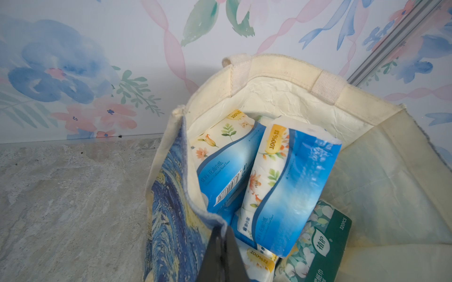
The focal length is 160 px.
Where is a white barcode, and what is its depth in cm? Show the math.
Location: (229, 186)
Opposite edges: (214, 205), (240, 174)
Size in the image = √((240 − 214)² + (205 − 174)²) = 40 px
Physical size ≈ 4.4 cm
Distance from the camera = focal length × physical size ÷ size in the image = 160 × 4.4 ÷ 40 = 17.6 cm
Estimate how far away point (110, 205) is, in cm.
29.5
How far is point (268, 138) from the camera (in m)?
0.176
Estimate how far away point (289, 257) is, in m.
0.195
